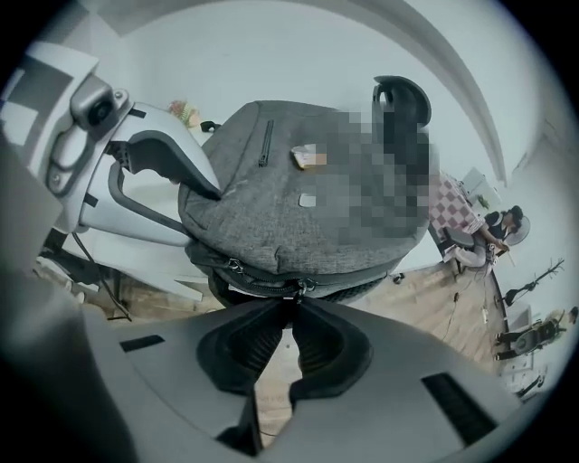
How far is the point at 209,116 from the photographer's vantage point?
1.293 feet

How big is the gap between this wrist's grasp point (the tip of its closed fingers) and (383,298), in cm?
117.5

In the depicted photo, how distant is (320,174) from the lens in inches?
6.83

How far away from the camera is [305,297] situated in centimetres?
9.7

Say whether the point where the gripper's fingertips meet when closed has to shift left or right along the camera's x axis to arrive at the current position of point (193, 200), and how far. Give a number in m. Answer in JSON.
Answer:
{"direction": "left", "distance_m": 0.086}

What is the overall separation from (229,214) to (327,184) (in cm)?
12.0

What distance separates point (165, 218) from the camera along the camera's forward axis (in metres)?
0.087

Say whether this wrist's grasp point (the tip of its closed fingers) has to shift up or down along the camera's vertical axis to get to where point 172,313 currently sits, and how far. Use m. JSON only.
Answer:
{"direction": "down", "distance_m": 0.465}

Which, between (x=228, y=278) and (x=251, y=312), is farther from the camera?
(x=228, y=278)

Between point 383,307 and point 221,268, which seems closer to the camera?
point 221,268

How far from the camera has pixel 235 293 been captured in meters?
0.101

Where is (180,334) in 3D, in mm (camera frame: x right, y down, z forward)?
(-48, 47, 43)

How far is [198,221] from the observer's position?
10.3 centimetres

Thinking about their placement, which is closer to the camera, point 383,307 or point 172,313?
point 172,313

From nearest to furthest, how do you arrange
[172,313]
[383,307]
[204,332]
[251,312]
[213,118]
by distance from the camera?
[204,332]
[251,312]
[213,118]
[172,313]
[383,307]

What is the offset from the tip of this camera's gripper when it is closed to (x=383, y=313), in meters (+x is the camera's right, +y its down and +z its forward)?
(0.723, 0.583, 0.706)

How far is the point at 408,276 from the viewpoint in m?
0.966

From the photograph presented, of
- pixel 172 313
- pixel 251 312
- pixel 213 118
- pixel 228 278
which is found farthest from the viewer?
pixel 172 313

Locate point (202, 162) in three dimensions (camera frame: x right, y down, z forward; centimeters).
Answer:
(-7.9, -6.2, 10.6)

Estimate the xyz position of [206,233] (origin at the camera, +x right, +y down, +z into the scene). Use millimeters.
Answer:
(-64, 4, 99)

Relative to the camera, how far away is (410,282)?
0.936 metres

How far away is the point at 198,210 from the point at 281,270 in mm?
88

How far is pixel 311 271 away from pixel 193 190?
134mm

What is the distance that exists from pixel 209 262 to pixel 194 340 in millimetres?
70

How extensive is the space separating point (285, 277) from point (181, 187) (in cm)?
13.1

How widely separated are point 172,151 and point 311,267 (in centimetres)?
14.8

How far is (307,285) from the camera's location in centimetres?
9.9
